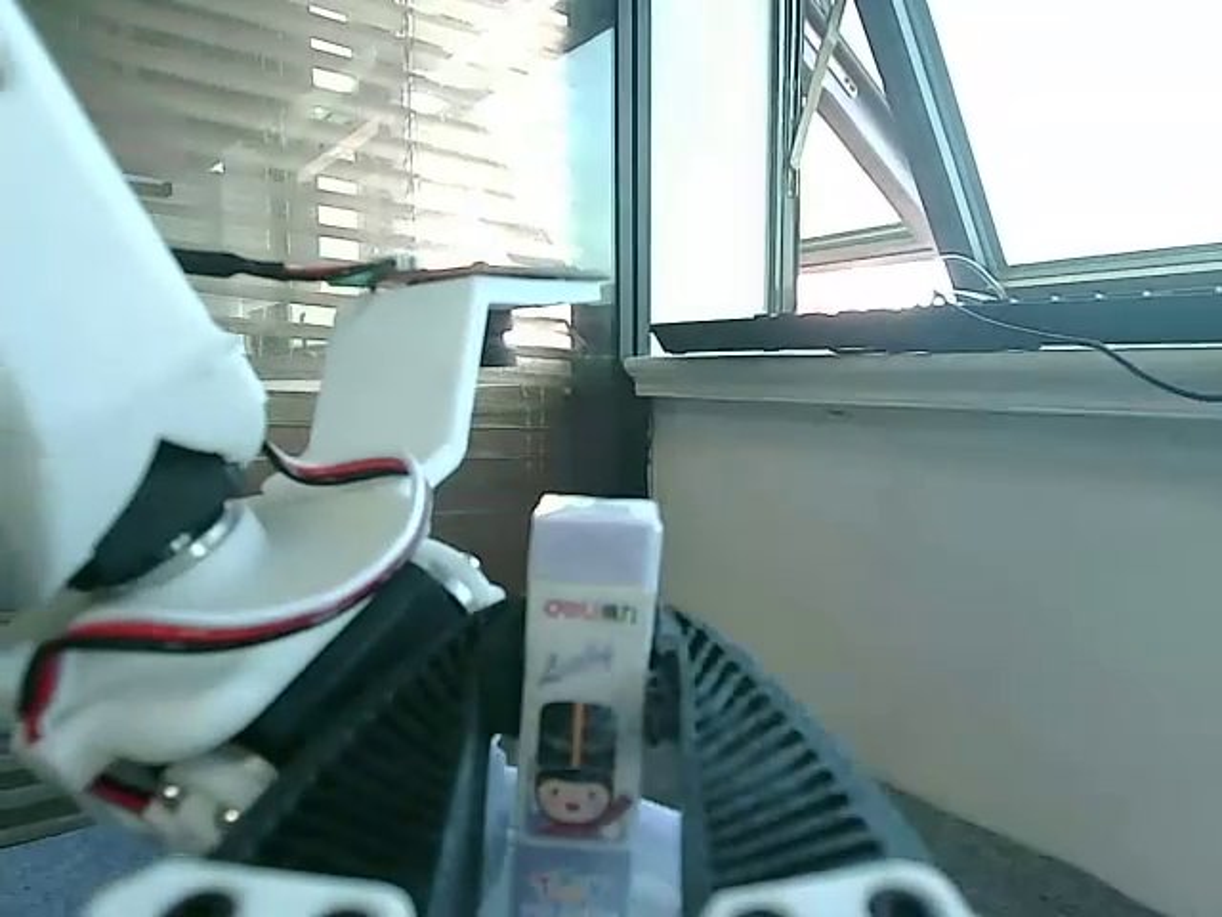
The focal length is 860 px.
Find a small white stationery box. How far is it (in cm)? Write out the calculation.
Pixel: (589, 669)
Edge pixels: (522, 704), (644, 711)
Span in pixels = √((644 - 522)² + (711 - 704)²) = 122 px
Real span ≈ 1.6 cm
Depth = focal length · real span / span in pixels = 860 · 1.6 / 122 = 11.3 cm
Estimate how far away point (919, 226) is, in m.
1.057
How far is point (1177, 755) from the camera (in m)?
0.399
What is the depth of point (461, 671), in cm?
10.6
